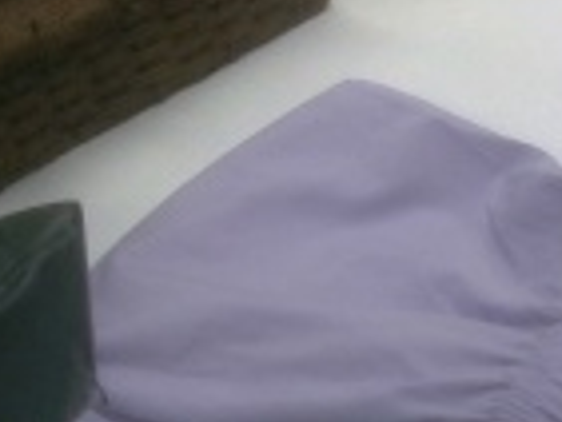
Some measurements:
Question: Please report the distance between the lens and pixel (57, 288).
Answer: 8.8 centimeters.

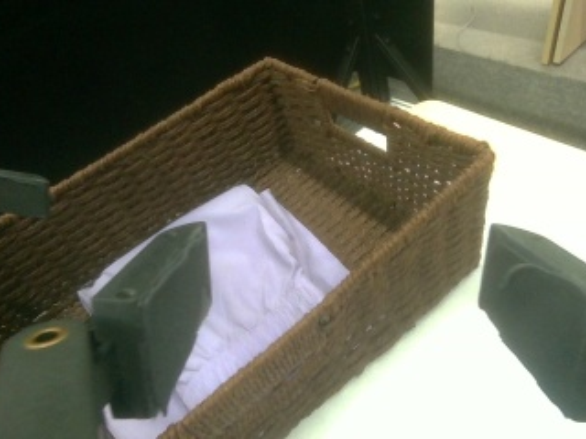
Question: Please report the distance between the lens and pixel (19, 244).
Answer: 35.6 centimeters.

